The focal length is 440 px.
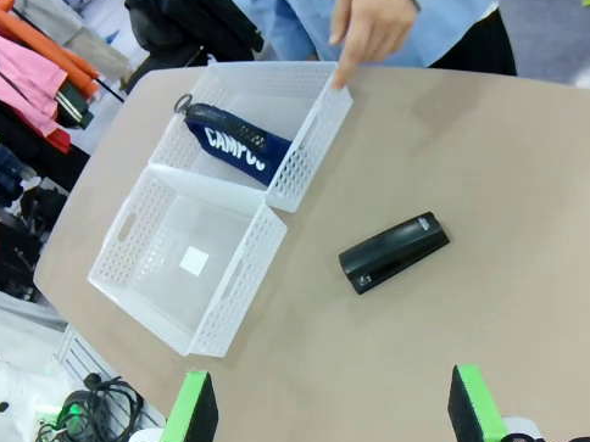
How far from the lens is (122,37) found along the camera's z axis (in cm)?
407.3

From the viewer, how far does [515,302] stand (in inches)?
15.56

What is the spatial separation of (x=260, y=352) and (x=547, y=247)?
0.35m

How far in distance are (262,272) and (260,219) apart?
78 mm

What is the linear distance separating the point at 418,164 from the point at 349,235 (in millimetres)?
122

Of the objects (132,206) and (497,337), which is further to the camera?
(132,206)

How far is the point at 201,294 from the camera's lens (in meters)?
0.62

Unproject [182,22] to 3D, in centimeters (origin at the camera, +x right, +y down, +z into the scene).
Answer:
(-58.5, -101.9, 207.0)

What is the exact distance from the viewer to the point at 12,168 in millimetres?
1672

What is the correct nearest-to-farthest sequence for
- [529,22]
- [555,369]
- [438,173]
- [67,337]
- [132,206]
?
[555,369], [438,173], [132,206], [67,337], [529,22]

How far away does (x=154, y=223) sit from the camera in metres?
0.73

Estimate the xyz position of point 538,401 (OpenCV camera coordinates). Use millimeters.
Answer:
(224, 165, 342)

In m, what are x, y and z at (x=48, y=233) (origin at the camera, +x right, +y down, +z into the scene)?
(-1.896, 0.063, 3.038)

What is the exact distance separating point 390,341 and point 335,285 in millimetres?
98

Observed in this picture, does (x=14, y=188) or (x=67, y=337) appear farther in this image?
(x=14, y=188)

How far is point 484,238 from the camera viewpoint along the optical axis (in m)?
0.44

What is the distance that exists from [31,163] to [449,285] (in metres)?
1.96

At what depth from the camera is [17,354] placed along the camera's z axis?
67.99 inches

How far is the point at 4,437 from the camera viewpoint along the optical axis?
1.62 m

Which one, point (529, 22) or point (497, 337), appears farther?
point (529, 22)

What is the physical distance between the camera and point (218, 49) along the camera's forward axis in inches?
88.38

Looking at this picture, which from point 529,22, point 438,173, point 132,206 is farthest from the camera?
point 529,22

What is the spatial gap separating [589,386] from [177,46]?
2.43 m
